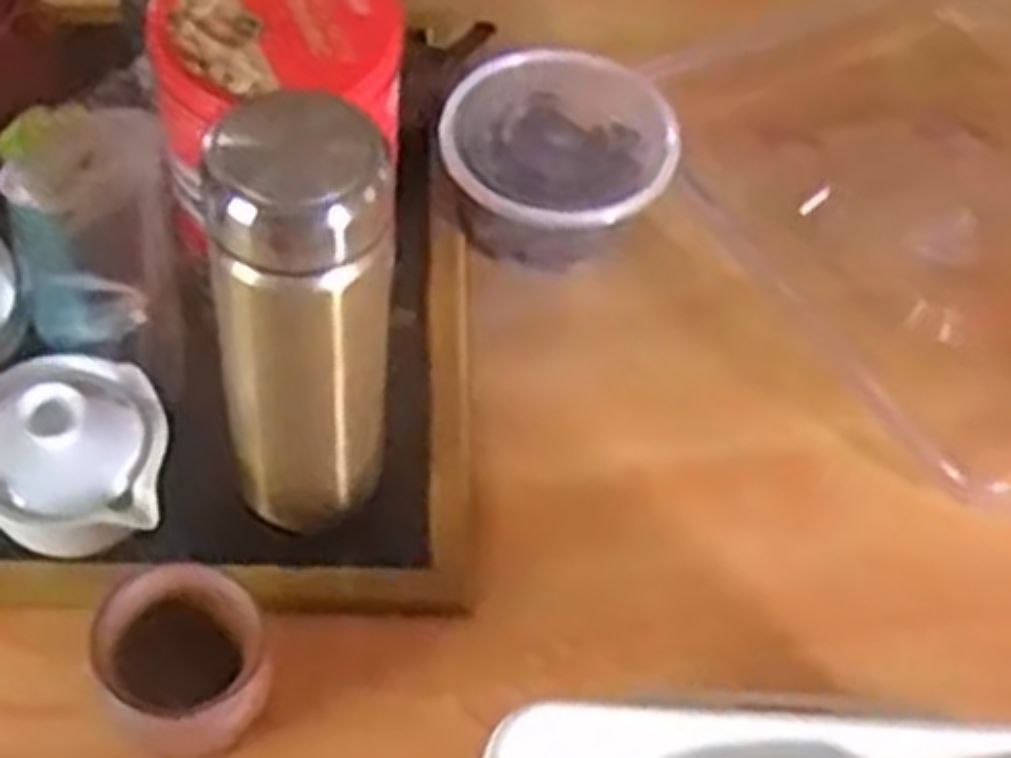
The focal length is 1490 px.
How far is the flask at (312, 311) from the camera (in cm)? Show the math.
Opposite edges: (293, 90), (312, 532)
Real size ≈ 17.4 cm
Size in pixels = √((312 - 293)² + (532 - 90)²) = 442 px
Depth = focal length × real size / size in pixels = 1490 × 17.4 / 442 = 58.7 cm
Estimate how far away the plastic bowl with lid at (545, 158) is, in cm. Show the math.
Opposite edges: (437, 155), (681, 155)
Real size ≈ 11.9 cm
Size in pixels = 681 - 437 = 244 px
Depth = focal length × real size / size in pixels = 1490 × 11.9 / 244 = 72.7 cm
